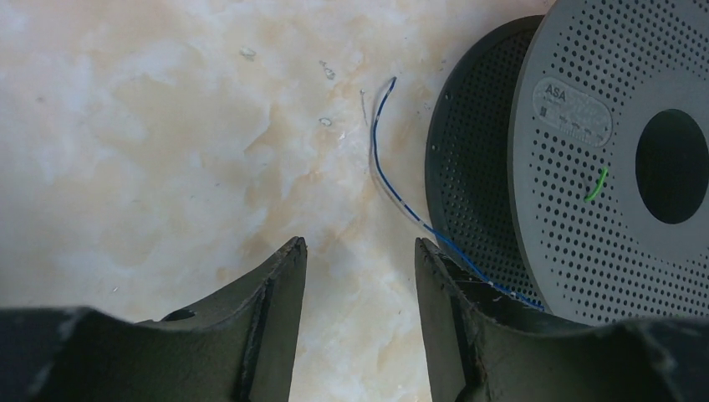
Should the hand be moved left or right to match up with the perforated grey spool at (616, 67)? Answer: right
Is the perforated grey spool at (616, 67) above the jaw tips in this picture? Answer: yes
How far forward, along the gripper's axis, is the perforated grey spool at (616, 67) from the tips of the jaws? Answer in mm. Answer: roughly 62 millimeters
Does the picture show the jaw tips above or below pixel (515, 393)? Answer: above
